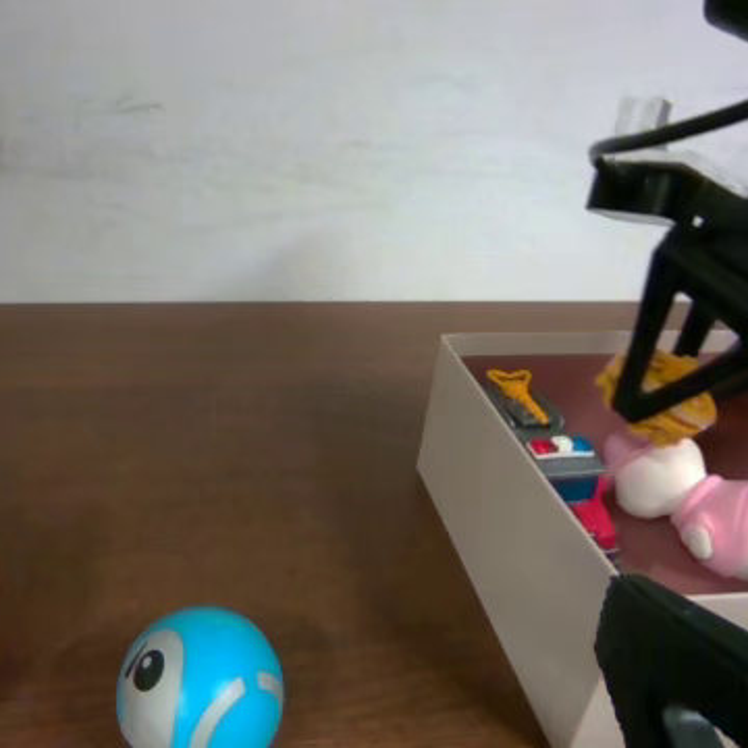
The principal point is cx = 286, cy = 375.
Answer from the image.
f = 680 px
how far away is the blue ball from the gripper's fingertips in x, y and z? use inches and camera axes x right, y up, z backward, measuring from the fingertips. (-1.0, -2.5, -4.9)
